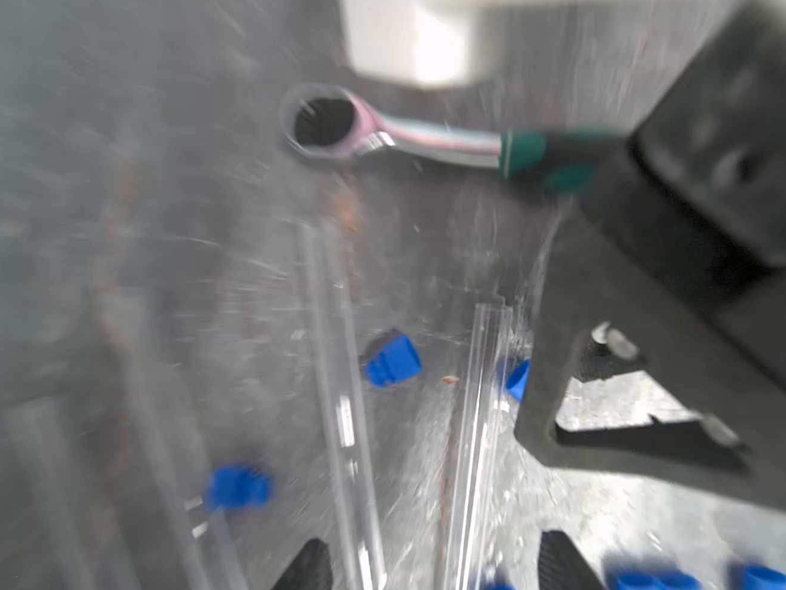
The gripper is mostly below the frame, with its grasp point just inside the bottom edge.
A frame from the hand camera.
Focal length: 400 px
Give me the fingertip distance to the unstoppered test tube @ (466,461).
around 0.074 m
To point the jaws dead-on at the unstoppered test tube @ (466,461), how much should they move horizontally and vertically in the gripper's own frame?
right: 0.015 m; down: 0.031 m
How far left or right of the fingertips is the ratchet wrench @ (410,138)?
left: 0.008 m
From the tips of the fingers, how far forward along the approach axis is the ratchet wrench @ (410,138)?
around 0.121 m
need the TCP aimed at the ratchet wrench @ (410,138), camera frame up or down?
up
